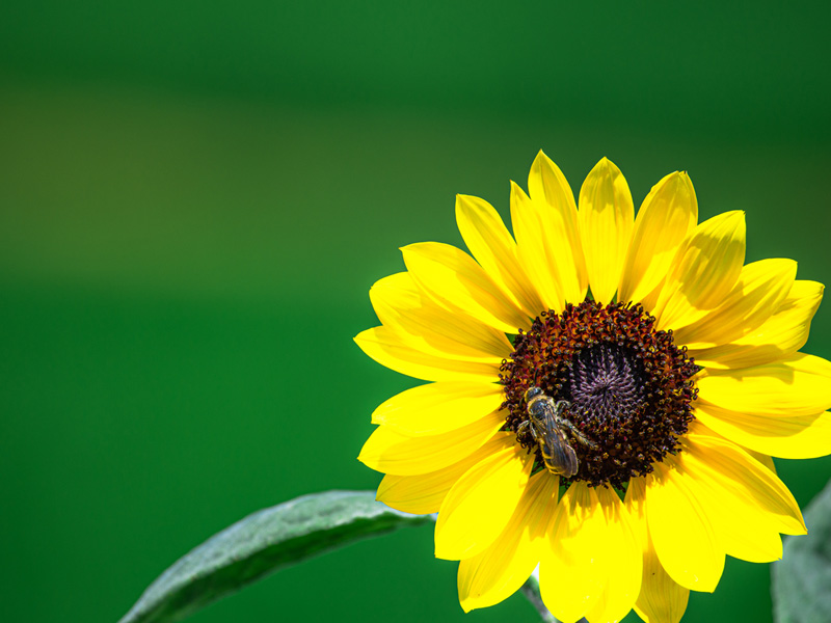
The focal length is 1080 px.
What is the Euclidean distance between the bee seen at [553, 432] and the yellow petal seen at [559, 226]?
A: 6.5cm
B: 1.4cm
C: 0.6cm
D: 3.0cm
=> D
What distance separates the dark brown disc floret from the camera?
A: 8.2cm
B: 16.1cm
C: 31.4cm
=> B
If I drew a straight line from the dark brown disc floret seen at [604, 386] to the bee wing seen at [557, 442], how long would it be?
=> 1.4cm
